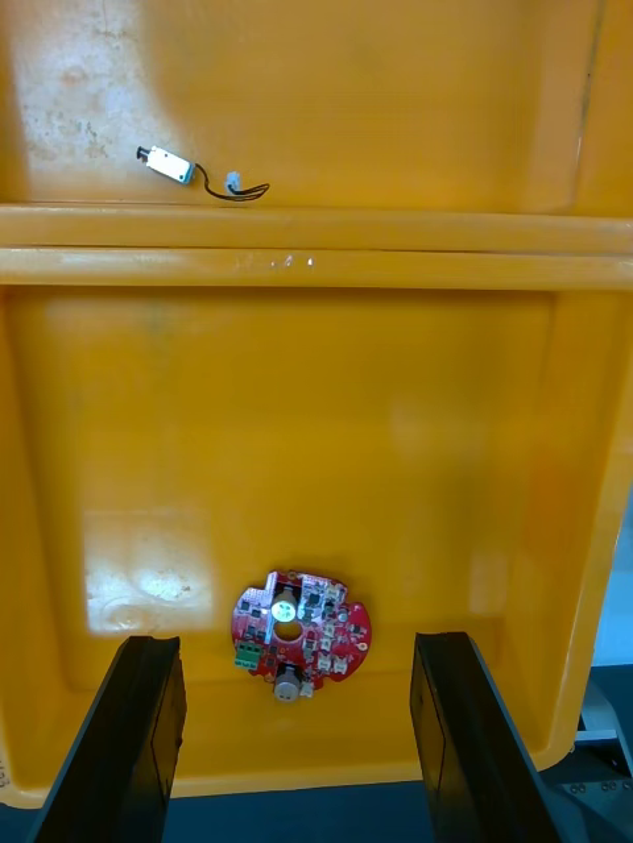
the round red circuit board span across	9 centimetres.
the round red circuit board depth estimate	33 centimetres.
